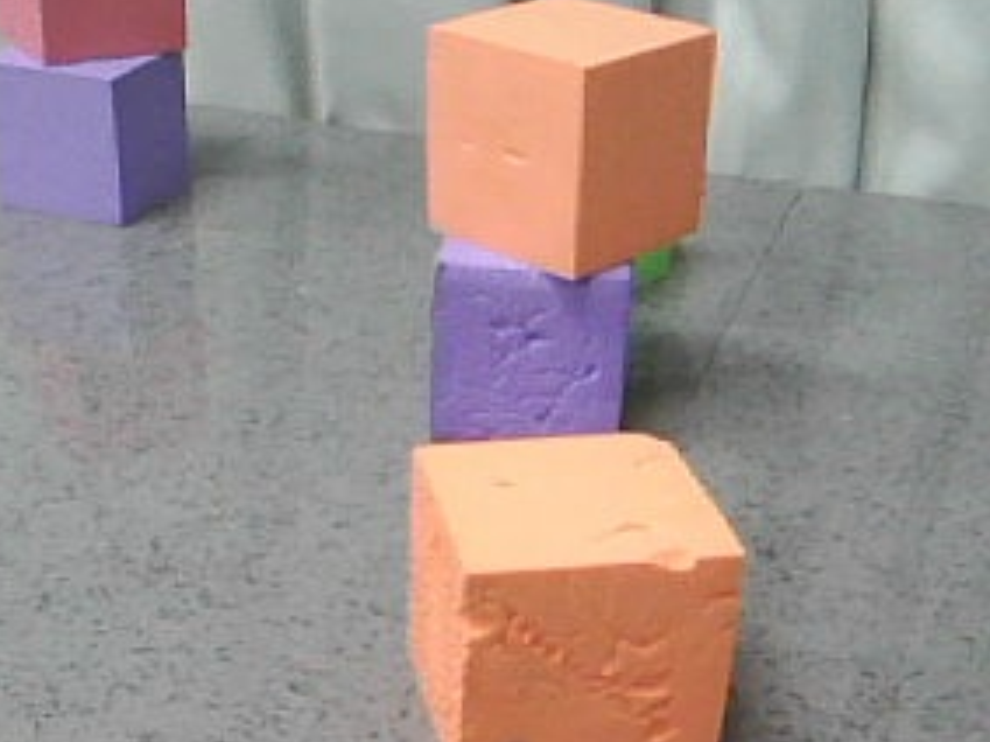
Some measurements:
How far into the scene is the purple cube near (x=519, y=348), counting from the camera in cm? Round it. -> 52
